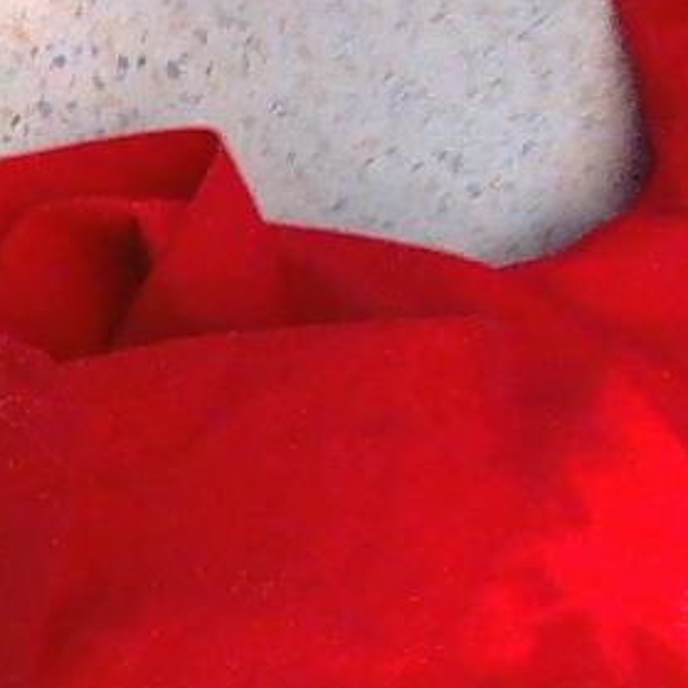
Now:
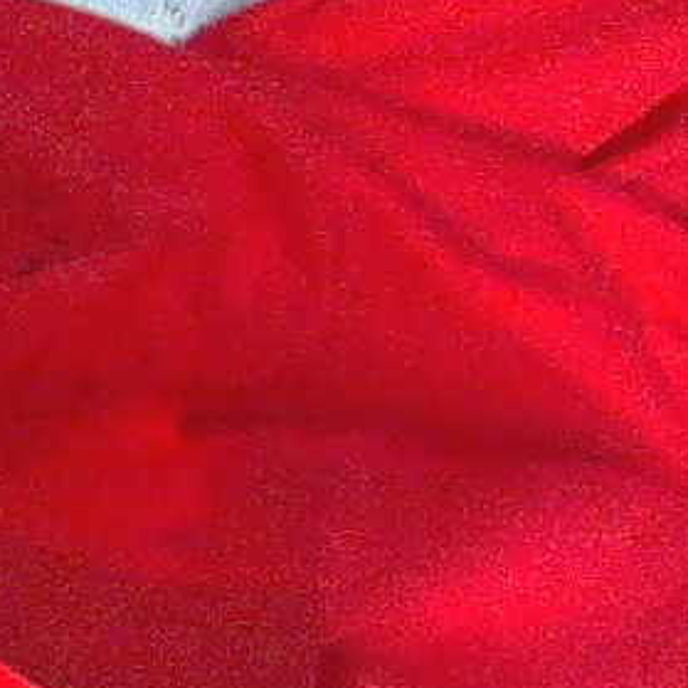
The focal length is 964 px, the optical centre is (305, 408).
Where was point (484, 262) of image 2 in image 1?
out of view
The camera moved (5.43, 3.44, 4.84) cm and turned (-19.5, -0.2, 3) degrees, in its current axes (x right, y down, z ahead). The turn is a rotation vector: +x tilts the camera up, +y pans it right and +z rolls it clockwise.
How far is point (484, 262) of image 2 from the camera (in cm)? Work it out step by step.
In image 1: out of view, so can't triangulate
Depth by eye ~ 24.5 cm
